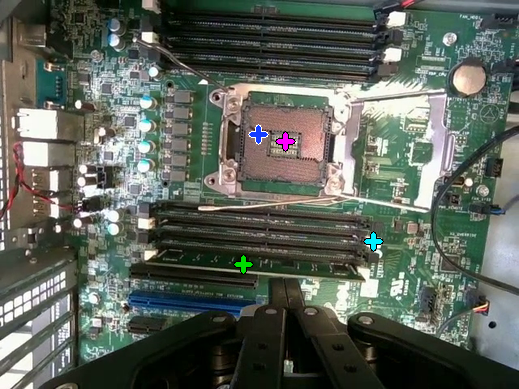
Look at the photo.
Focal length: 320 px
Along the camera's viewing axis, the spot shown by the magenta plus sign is 8.3 inches out.
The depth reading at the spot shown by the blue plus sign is 8.3 inches.
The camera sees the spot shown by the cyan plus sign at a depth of 8.0 inches.
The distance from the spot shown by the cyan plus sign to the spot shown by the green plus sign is 3.3 inches.
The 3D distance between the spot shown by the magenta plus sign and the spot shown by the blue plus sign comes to 0.7 inches.
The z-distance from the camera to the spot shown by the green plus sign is 8.0 inches.
